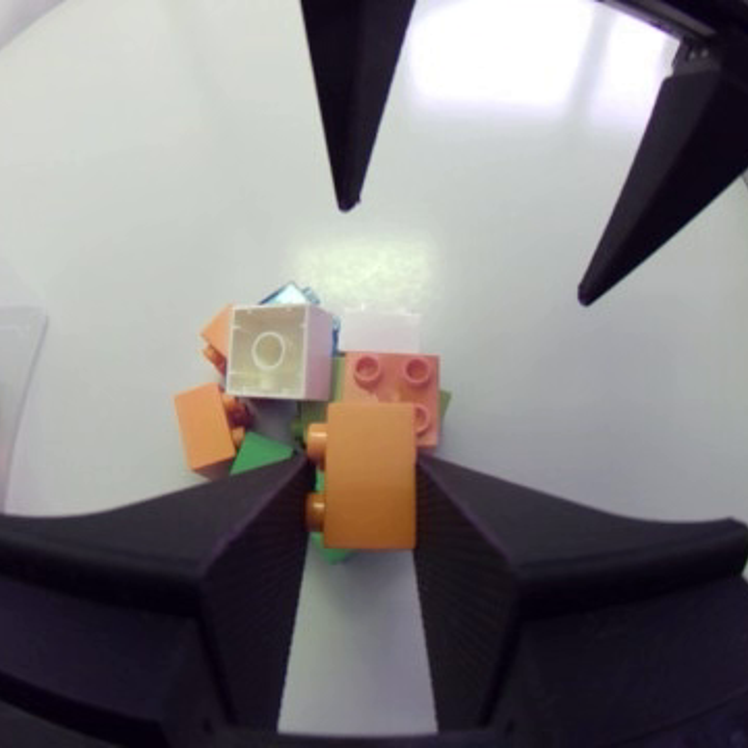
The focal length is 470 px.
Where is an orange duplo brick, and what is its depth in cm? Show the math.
Pixel: (362, 510)
Opposite edges: (360, 404), (360, 549)
Size in the image = 549 − 404 = 145 px
True size ≈ 3.2 cm
Depth = focal length × true size ÷ size in the image = 470 × 3.2 ÷ 145 = 10.4 cm
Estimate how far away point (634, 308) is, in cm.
21.5
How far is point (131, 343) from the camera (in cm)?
22.2
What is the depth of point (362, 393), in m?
0.15
